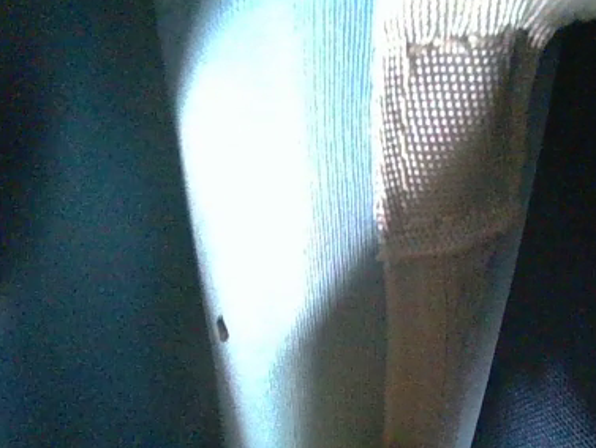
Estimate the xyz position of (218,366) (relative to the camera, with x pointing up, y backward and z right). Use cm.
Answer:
(-2.3, -10.2, -1.2)

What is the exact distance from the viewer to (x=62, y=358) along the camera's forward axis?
9.8 centimetres

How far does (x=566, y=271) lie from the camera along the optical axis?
0.096m

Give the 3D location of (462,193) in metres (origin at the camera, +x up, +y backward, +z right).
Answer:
(0.004, -0.074, 0.020)

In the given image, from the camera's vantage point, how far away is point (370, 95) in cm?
7.0

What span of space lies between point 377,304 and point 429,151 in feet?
0.067

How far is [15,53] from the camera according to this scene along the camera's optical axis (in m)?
0.087

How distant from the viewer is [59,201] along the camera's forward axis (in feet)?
0.305

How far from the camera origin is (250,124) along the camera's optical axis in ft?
0.264

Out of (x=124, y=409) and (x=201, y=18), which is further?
(x=124, y=409)

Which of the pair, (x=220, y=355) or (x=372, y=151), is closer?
(x=372, y=151)

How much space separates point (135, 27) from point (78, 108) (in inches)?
0.54

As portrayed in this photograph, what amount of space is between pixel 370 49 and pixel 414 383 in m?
0.043

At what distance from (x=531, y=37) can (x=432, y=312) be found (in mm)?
35

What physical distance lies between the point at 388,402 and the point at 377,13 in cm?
4.9

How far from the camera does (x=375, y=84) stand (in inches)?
2.67

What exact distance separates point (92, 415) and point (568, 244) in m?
0.080

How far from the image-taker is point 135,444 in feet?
0.341

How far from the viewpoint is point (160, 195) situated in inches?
3.74

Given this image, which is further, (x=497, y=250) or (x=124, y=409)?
(x=124, y=409)

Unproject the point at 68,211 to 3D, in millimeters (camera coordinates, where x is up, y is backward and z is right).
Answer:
(2, -94, -32)
